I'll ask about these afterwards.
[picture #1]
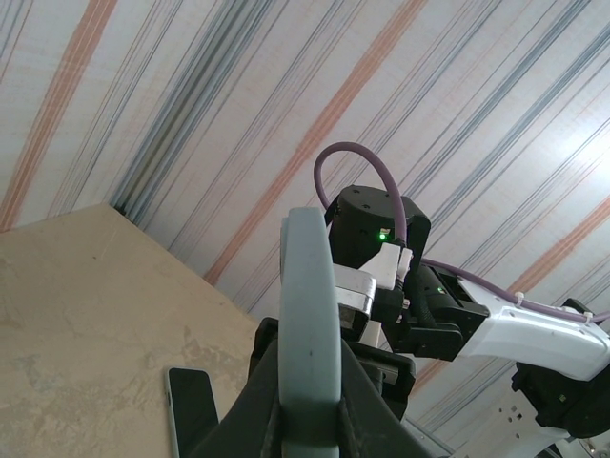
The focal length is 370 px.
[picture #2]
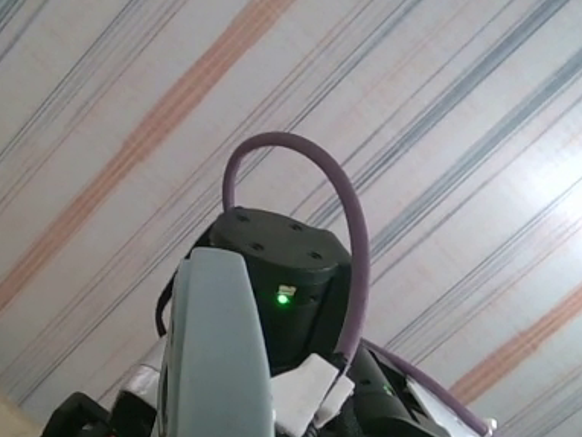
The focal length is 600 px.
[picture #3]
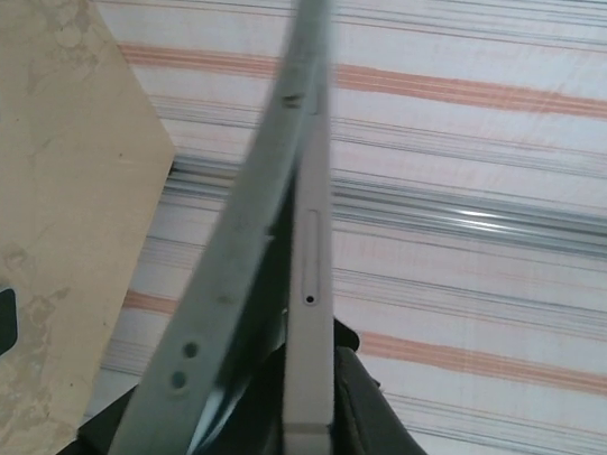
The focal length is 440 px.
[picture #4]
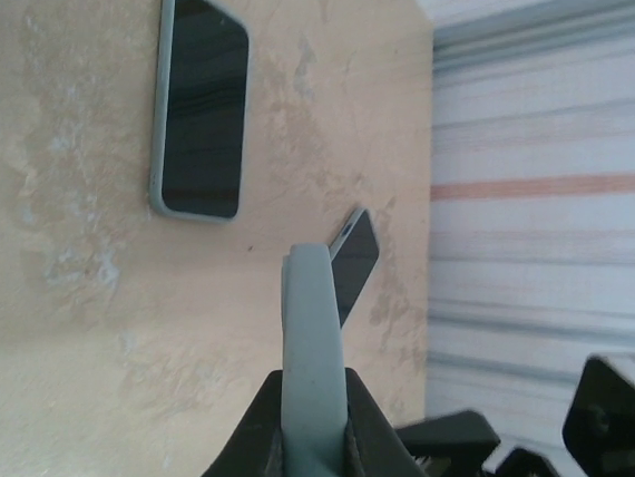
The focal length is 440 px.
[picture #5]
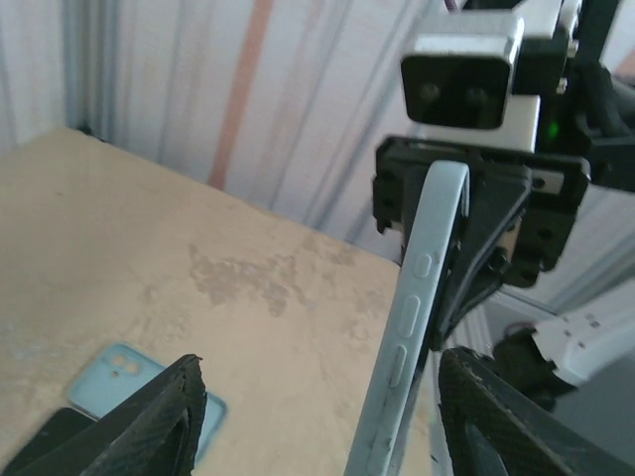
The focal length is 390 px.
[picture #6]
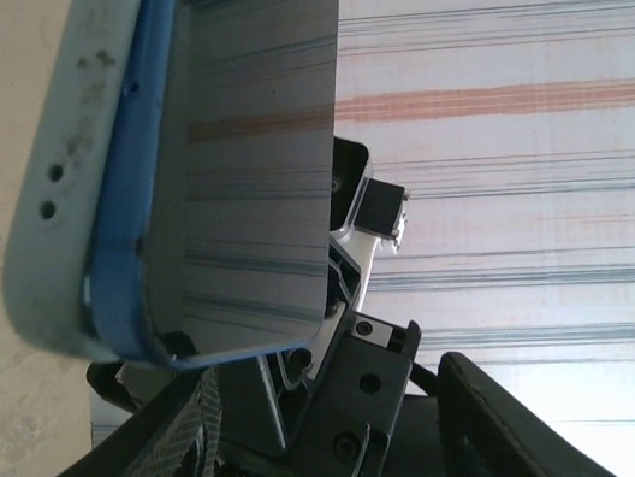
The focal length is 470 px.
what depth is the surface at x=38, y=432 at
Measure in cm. 47.9 cm
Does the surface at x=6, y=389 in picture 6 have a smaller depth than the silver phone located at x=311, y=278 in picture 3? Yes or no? no
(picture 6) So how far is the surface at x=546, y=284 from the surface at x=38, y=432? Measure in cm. 59.5 cm
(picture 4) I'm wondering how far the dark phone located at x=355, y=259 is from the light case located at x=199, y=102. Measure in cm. 25.2 cm
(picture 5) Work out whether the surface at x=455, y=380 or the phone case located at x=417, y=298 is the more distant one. the phone case located at x=417, y=298
